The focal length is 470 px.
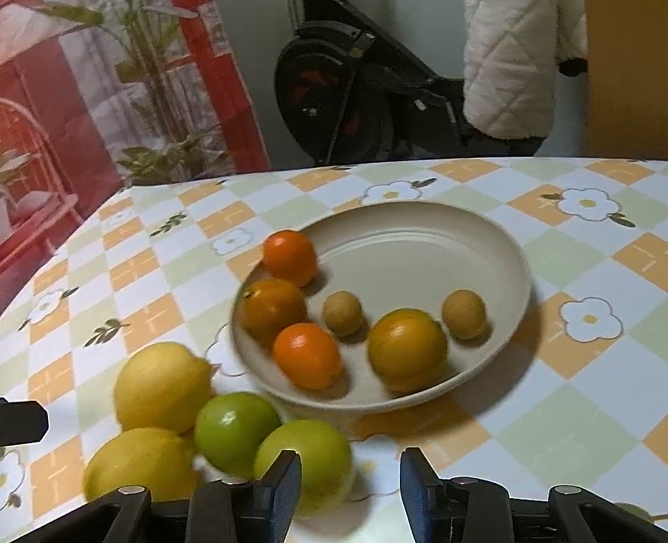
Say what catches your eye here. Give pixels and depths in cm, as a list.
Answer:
- limes (240,433): 21.9 cm

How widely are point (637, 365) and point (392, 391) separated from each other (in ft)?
0.478

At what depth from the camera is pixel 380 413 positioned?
0.824ft

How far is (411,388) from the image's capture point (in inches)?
9.34

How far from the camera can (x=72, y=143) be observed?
2.965ft

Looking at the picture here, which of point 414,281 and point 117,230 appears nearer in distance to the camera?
point 414,281

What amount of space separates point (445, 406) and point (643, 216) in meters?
0.247

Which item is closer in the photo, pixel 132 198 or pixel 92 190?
pixel 132 198

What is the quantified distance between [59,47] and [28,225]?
394 mm

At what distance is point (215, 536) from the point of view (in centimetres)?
7.0

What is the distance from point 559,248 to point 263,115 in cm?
141.1

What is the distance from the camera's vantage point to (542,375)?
241 millimetres

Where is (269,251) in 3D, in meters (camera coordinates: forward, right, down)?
(0.337, -0.046, -0.015)

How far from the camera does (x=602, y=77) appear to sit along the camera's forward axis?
498 mm

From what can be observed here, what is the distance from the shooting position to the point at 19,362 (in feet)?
1.297

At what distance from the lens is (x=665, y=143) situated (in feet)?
1.571

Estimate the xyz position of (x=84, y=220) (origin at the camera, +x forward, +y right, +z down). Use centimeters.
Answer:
(97.5, -57.1, -13.7)

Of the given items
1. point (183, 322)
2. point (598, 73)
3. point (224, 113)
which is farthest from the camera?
point (224, 113)
